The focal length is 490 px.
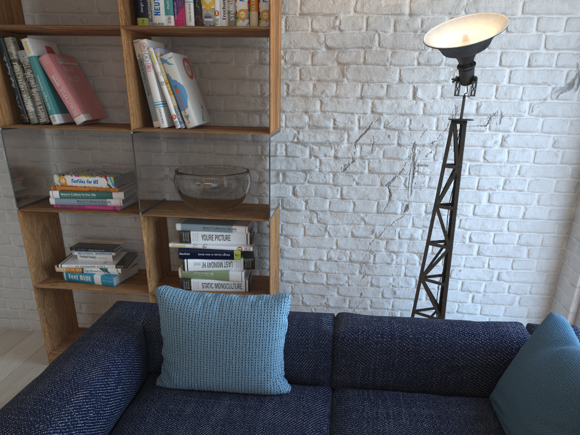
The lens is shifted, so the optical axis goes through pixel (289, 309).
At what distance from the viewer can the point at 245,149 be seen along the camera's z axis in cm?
270

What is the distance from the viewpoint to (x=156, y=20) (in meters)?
2.18

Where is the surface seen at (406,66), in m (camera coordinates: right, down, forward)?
(0.58, -1.21, 2.46)

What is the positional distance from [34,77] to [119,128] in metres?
0.49

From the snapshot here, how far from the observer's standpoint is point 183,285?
8.74 ft

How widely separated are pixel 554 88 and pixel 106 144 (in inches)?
93.1

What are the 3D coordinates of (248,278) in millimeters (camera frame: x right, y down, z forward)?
(-226, -166, 2678)

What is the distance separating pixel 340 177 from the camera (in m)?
2.71

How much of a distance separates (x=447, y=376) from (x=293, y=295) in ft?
4.14

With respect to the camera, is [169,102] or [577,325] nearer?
[169,102]

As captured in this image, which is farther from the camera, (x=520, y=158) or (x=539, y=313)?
(x=539, y=313)

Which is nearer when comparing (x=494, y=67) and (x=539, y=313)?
(x=494, y=67)

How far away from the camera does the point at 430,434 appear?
173 centimetres

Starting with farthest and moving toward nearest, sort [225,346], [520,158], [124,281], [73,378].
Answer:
[124,281], [520,158], [225,346], [73,378]

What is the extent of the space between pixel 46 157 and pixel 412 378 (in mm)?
2294

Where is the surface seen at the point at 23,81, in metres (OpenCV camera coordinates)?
(-1.28, -1.09, 2.37)

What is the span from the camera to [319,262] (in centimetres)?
292

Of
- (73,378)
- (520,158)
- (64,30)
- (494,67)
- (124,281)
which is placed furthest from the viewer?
(124,281)

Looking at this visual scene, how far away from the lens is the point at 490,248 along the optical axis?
9.12 ft

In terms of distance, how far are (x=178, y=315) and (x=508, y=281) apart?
1952 millimetres

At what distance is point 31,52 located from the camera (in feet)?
7.54

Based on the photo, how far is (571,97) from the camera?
7.99ft

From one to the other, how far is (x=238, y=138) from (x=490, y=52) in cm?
133
